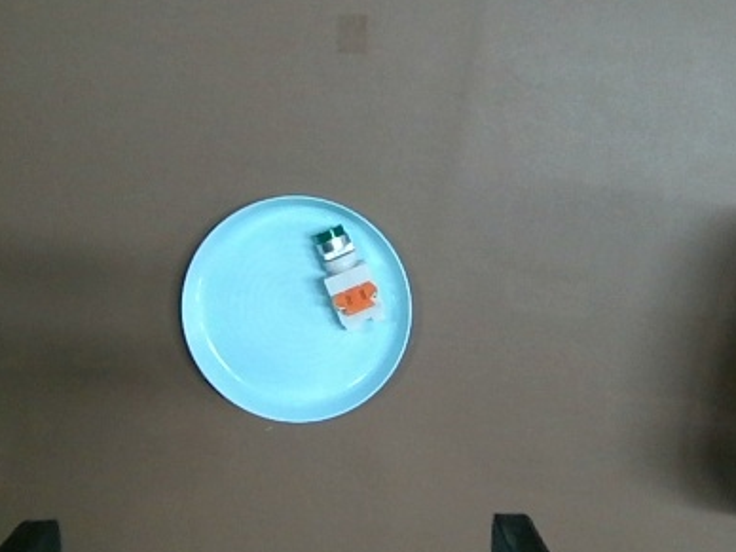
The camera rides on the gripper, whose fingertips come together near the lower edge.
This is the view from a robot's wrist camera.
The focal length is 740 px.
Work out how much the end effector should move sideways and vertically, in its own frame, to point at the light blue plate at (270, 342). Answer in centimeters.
4.0 centimeters to the left; 4.8 centimeters down
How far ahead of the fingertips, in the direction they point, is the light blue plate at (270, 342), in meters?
Around 0.437 meters
